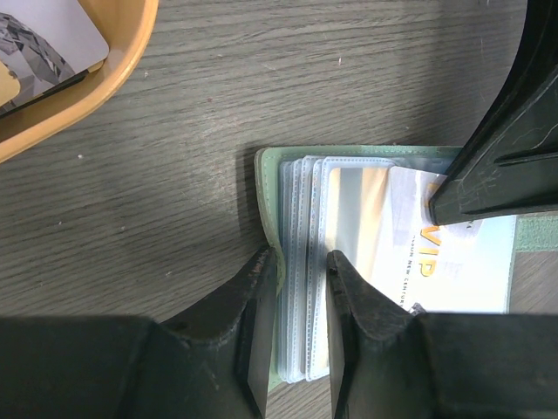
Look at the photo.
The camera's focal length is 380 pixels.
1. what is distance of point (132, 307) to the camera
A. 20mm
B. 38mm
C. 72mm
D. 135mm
D.
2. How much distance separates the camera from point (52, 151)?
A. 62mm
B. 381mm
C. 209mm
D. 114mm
D.
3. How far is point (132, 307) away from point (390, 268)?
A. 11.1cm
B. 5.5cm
A.
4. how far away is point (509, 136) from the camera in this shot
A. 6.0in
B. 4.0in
A.
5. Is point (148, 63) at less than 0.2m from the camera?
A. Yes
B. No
A.
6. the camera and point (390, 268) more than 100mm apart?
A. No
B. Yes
B.
